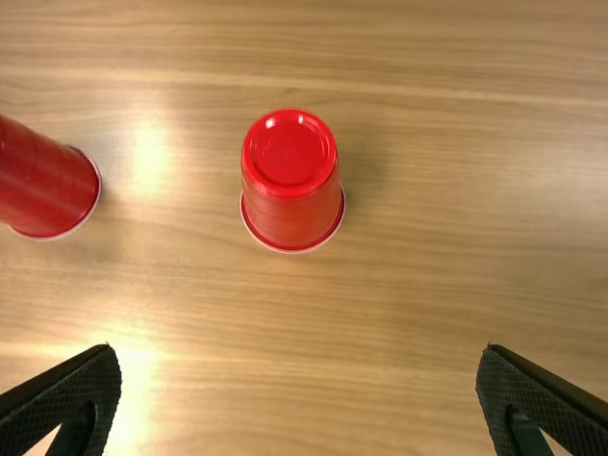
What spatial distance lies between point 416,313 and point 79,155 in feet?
1.122

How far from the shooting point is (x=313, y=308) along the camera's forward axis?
331mm

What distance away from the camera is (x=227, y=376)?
0.316 meters

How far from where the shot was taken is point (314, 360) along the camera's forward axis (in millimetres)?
321

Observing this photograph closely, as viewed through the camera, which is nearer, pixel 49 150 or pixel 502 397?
pixel 502 397

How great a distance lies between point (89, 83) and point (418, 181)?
346 mm

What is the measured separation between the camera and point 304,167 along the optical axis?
0.240 meters

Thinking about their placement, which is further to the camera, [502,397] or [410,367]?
[410,367]

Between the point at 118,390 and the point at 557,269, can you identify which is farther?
the point at 557,269

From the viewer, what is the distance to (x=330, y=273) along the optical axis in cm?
33.8

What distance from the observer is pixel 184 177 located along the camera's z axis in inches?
14.03

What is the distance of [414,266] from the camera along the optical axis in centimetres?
34.1

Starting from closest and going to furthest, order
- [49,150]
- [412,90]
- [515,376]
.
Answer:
[515,376] < [49,150] < [412,90]

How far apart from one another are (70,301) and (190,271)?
111 millimetres

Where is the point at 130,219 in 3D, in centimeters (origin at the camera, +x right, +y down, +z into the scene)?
(-16.3, -0.8, 34.6)

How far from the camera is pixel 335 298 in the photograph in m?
0.333

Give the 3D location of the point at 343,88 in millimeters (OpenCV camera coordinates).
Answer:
(41, -141, 380)

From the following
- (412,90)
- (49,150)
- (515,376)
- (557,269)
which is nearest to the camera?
(515,376)

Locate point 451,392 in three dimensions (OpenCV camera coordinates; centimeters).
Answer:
(12.6, 14.0, 31.7)

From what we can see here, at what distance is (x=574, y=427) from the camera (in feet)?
0.206

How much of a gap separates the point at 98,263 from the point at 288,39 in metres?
0.293

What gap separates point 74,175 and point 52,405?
30.6 cm

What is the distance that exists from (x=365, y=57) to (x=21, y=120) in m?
0.355
